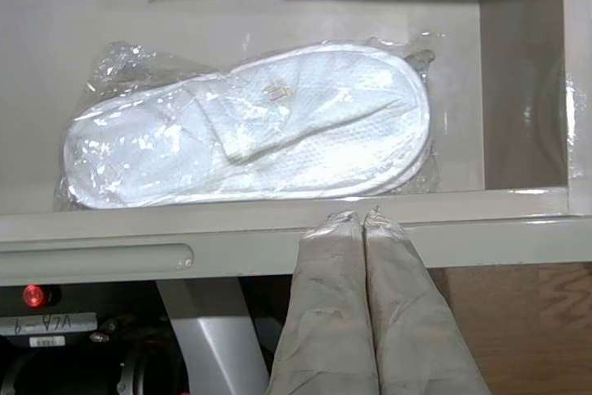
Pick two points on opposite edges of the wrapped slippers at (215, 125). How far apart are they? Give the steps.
Physical size ≈ 26.0 cm
Endpoints: (67, 133), (430, 115)
Size in the image = √((430 - 67)² + (133 - 115)²) = 363 px
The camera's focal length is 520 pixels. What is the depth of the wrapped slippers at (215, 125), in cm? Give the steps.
Depth = focal length × physical size / size in the image = 520 × 26.0 / 363 = 37.2 cm
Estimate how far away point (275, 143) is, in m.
0.365
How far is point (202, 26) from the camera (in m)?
0.400
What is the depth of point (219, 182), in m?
0.375
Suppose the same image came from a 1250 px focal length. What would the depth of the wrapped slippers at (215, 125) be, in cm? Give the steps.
Depth = focal length × physical size / size in the image = 1250 × 26.0 / 363 = 89.5 cm
